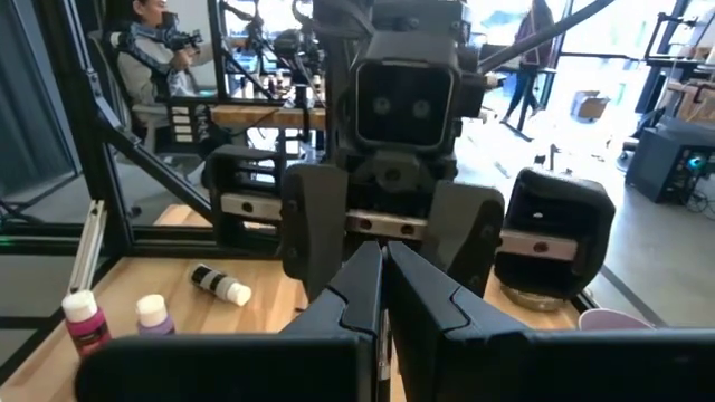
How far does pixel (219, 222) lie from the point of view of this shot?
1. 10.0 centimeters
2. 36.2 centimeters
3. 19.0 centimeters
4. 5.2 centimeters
3

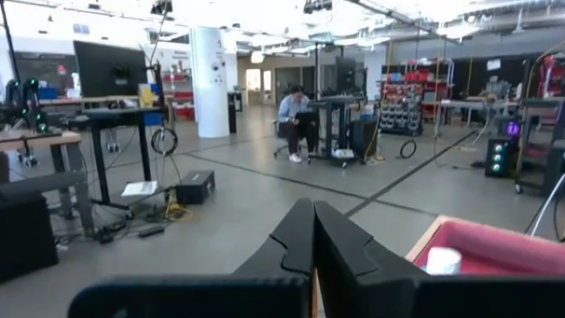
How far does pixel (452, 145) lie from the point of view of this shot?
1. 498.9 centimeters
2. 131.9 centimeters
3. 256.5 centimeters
1

